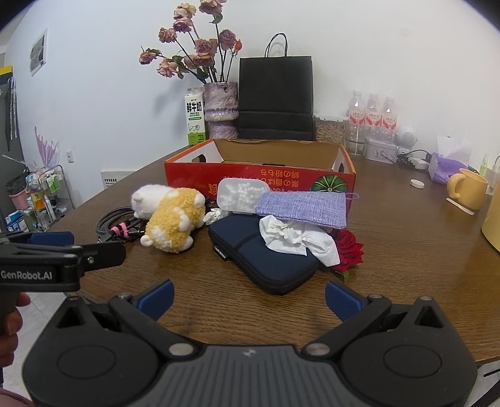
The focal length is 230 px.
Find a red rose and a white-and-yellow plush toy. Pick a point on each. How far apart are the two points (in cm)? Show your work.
Red rose: pixel (348, 247), depth ≈ 24.2 cm
White-and-yellow plush toy: pixel (172, 219), depth ≈ 26.6 cm
Gap in the image plane ≈ 20.5 cm
Depth gap = 26.6 − 24.2 = 2.4 cm
Straight-line distance = √(gap in the image plane² + depth gap²) = √(20.5² + 2.4²) = 20.6 cm
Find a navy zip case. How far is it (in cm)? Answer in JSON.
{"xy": [262, 260], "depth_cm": 24.1}
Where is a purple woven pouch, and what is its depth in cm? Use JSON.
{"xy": [303, 208], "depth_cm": 25.6}
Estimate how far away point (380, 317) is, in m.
0.071
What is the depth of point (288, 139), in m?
0.734
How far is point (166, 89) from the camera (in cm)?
87.1
